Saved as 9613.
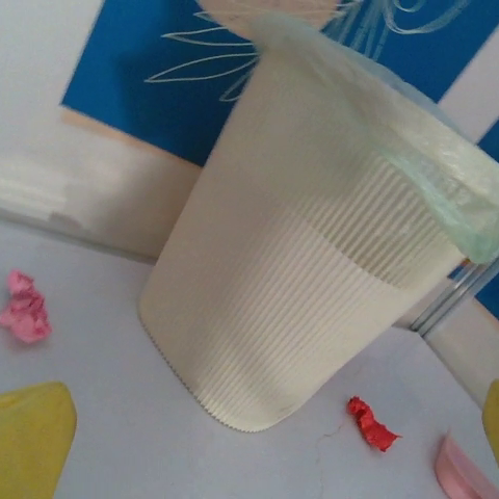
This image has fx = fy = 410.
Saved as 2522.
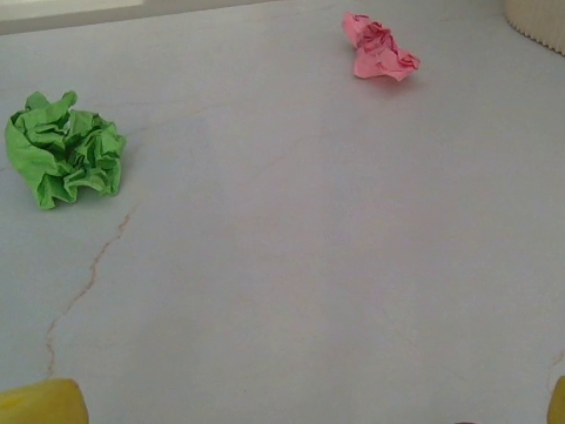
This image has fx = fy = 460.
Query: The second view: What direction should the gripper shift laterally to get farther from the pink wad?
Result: left
